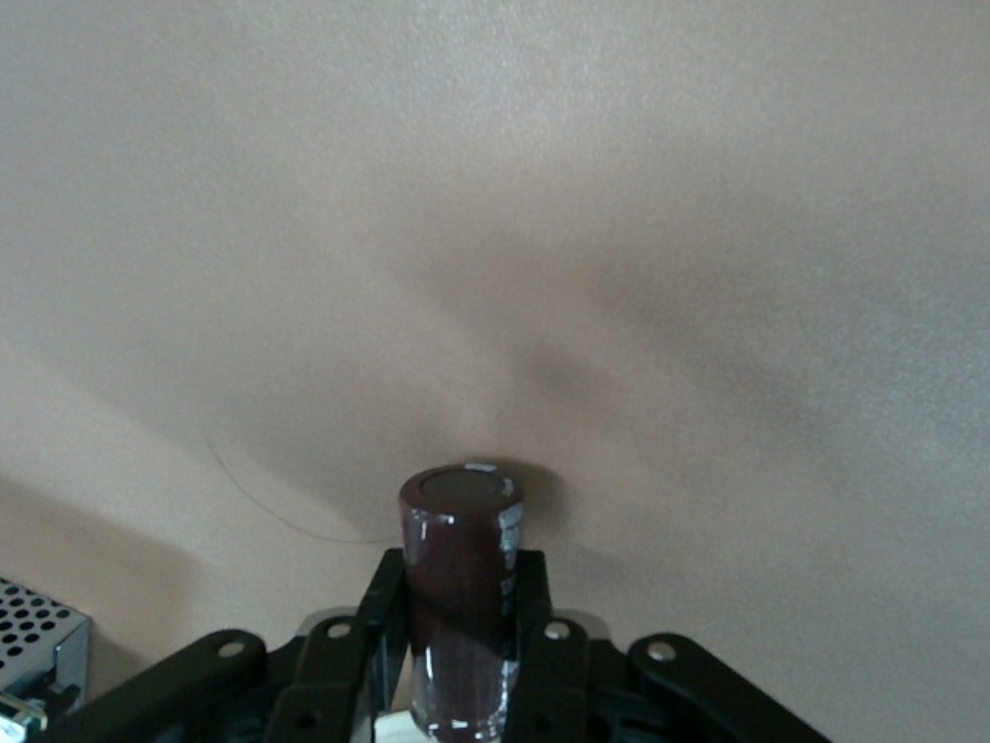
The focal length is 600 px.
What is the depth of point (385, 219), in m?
0.146
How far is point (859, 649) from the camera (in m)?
0.159
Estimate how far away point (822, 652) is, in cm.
16.1
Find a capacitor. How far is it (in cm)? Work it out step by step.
Position in the image: (460, 595)
Opposite edges: (410, 602), (512, 602)
Apparent size = 512 - 410 = 102 px
Real size ≈ 2.4 cm
Depth = focal length · real size / apparent size = 600 · 2.4 / 102 = 14.1 cm
